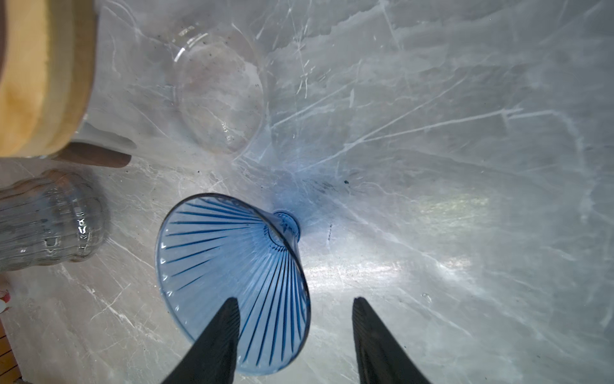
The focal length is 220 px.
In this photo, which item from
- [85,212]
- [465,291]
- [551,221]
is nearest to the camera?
[551,221]

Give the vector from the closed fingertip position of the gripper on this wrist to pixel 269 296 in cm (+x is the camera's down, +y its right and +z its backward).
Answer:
(1.9, -1.9, -4.9)

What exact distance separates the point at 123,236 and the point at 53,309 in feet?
0.870

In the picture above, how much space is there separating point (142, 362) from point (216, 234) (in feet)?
0.972

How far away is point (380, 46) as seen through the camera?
0.139m

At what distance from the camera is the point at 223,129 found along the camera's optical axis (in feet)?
0.623

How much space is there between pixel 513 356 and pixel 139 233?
351 mm

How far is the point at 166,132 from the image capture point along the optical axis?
0.699 feet

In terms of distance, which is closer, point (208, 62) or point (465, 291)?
point (465, 291)

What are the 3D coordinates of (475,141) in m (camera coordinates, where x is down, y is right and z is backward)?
(-0.025, 0.106, -0.130)

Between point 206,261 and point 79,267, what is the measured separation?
1.039ft

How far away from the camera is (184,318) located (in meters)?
0.131

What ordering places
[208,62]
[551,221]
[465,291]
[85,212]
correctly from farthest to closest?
[85,212] > [208,62] > [465,291] > [551,221]

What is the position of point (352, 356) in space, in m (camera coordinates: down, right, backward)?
(0.135, 0.045, -0.182)

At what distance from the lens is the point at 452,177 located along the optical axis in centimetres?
13.7

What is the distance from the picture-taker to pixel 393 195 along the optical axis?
150 millimetres

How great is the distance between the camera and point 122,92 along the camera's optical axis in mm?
225

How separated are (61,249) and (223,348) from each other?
0.930ft

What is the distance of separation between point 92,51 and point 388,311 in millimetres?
211

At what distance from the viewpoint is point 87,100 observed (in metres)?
0.075

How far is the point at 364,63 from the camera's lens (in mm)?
144

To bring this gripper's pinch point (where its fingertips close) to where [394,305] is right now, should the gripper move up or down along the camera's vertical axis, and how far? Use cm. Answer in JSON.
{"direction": "down", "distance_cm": 3.4}

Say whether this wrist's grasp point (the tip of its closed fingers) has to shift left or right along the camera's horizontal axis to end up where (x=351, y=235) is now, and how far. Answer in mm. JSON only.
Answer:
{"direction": "right", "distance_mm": 41}

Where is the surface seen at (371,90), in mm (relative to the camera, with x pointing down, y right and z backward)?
(-60, 48, -145)

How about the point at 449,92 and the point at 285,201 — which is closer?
the point at 449,92

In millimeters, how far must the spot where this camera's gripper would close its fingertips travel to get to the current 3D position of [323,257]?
85

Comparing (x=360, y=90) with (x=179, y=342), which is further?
(x=179, y=342)
